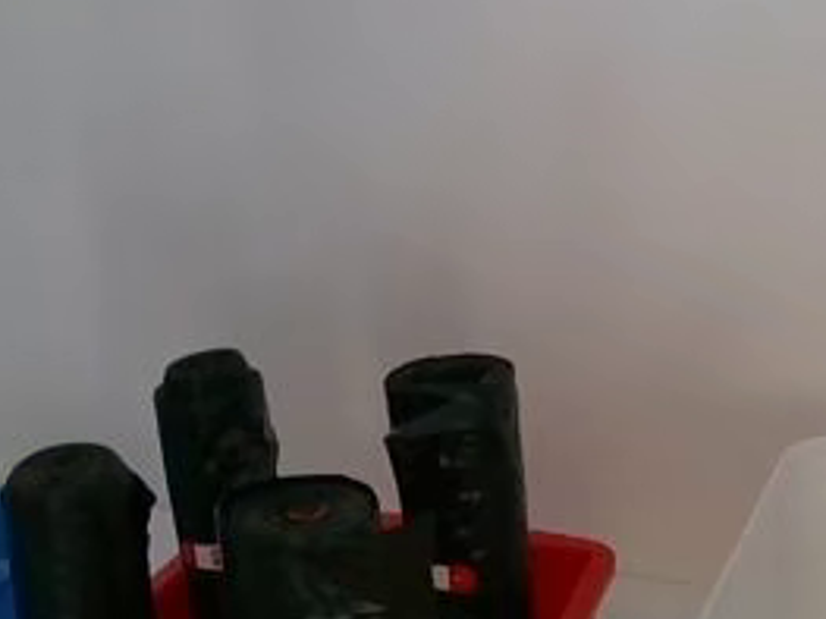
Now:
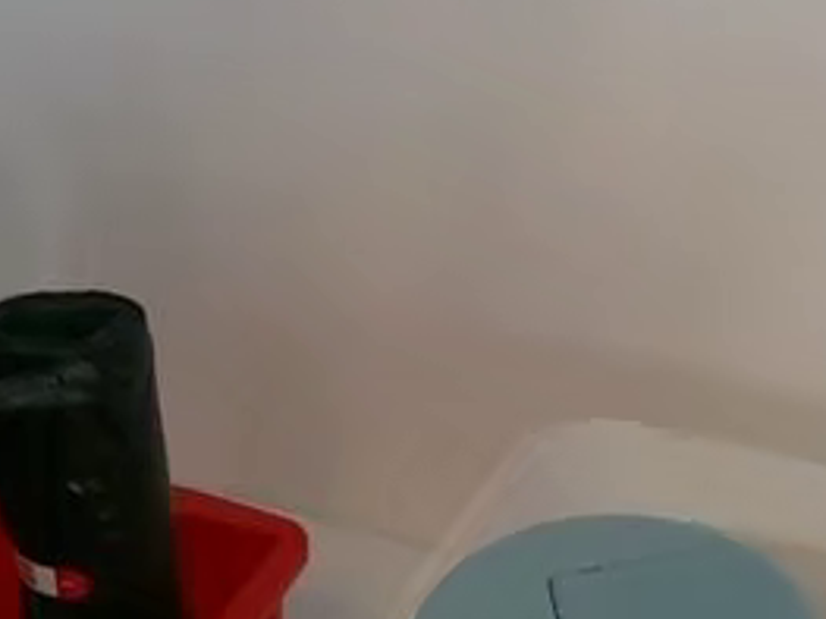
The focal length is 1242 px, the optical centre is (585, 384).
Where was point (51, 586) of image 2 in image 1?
[445, 581]
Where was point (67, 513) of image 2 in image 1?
[462, 520]
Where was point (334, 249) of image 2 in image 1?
[595, 339]
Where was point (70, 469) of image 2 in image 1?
[467, 483]
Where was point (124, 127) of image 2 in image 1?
[422, 259]
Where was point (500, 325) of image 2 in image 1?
[735, 386]
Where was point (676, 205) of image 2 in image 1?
out of view
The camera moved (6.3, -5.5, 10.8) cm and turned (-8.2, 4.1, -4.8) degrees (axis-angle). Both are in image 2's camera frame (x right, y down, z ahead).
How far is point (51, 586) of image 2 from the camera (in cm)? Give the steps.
Same point in image 1: (445, 581)
Lens distortion: small
With the camera's turn undone = (445, 581) rotated by (8.2, -4.1, 4.8) degrees = (348, 387)
Parallax in x = 348 - 51 = 297 px
Pixels from centre = 348 - 585 = -237 px
Depth = (focal length * move right - pixels from centre * move ahead) / parallax = (1242 * 6.3 - (-237) * 10.8) / 297 = (7824.6 - (-2559.6)) / 297 = 10384.2 / 297 = 35.0 cm
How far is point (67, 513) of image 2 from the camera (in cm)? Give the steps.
Same point in image 1: (462, 520)
Lens distortion: small
With the camera's turn undone = (462, 520) rotated by (8.2, -4.1, 4.8) degrees = (369, 328)
Parallax in x = 369 - 67 = 302 px
Pixels from centre = 369 - 585 = -216 px
Depth = (focal length * move right - pixels from centre * move ahead) / parallax = (1242 * 6.3 - (-216) * 10.8) / 302 = (7824.6 - (-2332.8)) / 302 = 10157.4 / 302 = 33.6 cm
